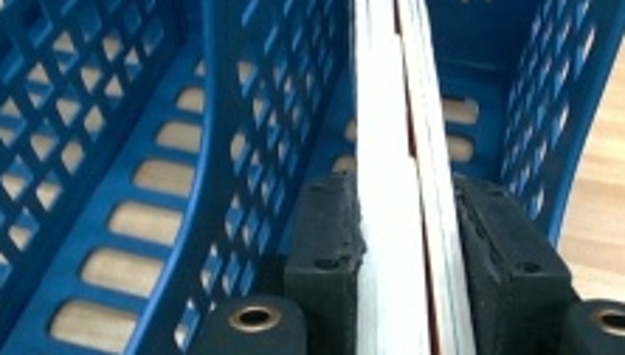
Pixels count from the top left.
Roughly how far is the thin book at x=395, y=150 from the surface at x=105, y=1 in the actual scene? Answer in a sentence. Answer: My estimate is 0.180 m.
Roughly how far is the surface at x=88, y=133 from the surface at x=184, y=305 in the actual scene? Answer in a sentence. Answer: My estimate is 0.145 m.
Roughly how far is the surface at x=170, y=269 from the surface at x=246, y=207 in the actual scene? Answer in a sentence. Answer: My estimate is 0.051 m.
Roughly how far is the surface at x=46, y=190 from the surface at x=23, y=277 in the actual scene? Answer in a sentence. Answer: My estimate is 0.042 m.
